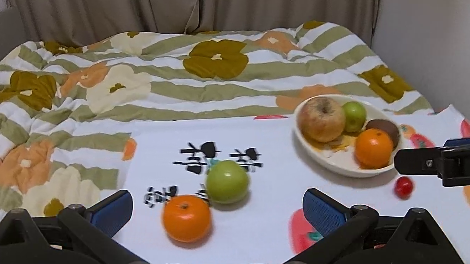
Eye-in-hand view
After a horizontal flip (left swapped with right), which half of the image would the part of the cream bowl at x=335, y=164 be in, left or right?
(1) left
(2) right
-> 1
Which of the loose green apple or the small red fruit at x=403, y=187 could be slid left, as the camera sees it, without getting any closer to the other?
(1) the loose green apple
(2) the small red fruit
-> 1
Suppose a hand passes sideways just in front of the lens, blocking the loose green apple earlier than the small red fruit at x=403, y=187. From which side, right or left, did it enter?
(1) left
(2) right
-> 1
